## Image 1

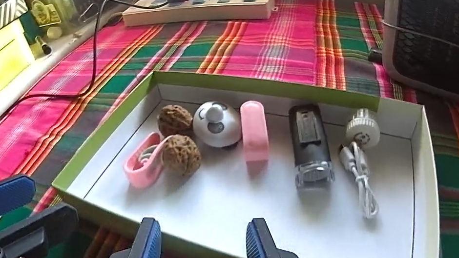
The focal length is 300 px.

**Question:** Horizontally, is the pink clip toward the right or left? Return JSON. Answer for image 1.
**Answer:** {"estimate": "left"}

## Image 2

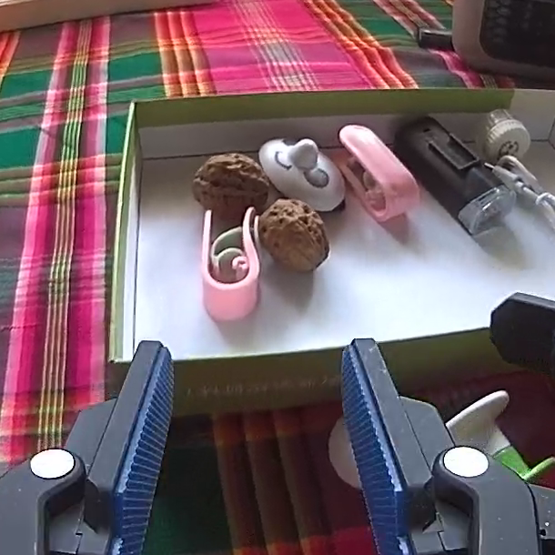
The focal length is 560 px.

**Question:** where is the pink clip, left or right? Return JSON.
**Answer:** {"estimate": "right"}

